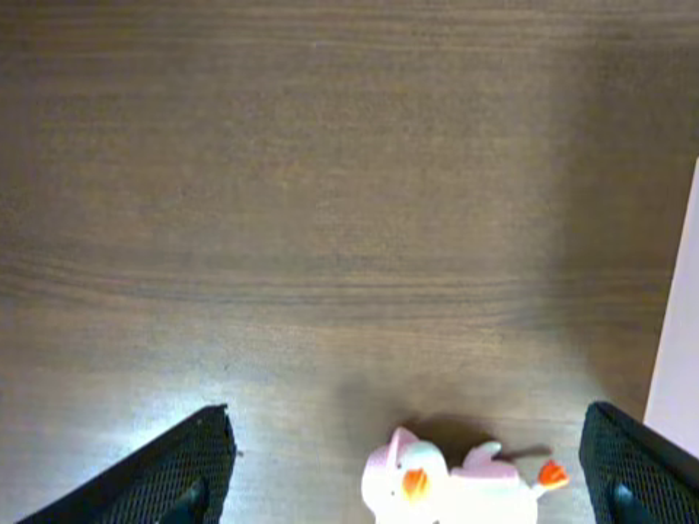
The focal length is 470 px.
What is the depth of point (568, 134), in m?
0.284
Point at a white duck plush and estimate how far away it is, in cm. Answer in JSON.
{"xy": [417, 494], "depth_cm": 27.6}
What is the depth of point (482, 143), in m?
0.290
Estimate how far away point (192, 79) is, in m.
0.308
